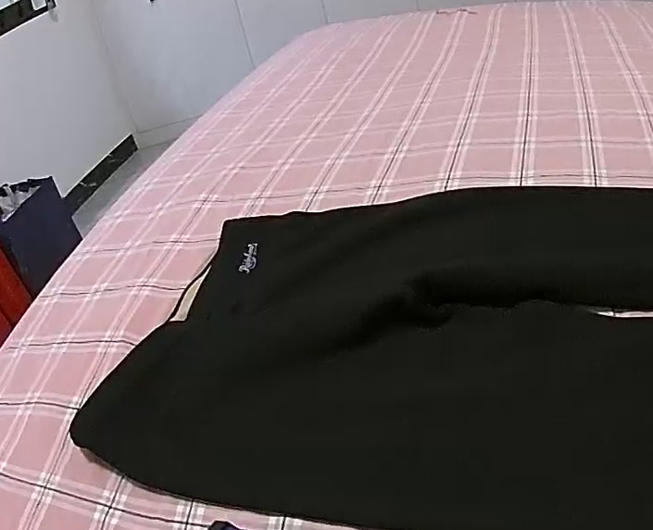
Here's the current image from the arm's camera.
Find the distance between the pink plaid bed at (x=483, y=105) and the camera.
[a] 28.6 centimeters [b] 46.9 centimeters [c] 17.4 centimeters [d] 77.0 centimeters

[d] 77.0 centimeters

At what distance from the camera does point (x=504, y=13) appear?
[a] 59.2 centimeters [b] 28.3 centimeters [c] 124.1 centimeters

[c] 124.1 centimeters

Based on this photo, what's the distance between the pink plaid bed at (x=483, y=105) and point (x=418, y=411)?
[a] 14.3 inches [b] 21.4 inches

[b] 21.4 inches

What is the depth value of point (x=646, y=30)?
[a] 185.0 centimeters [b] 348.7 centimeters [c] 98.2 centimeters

[c] 98.2 centimeters

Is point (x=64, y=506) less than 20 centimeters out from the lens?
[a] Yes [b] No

[b] No

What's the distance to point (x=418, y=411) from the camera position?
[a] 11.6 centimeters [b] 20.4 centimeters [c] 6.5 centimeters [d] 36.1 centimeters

[d] 36.1 centimeters

